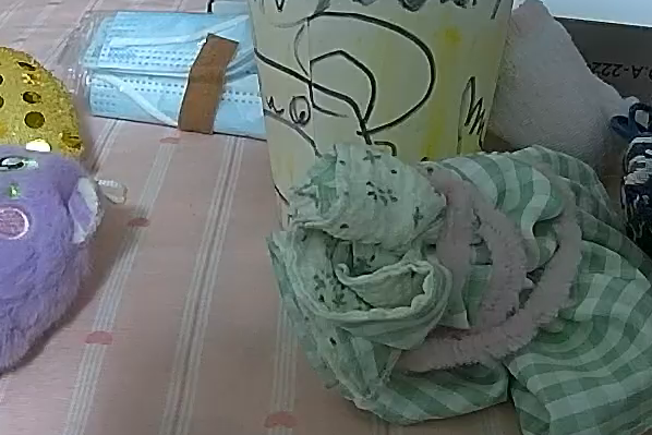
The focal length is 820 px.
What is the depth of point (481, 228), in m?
0.14
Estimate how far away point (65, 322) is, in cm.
18.9
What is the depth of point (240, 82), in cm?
25.5
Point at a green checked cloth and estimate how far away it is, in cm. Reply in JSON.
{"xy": [362, 282], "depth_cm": 13.4}
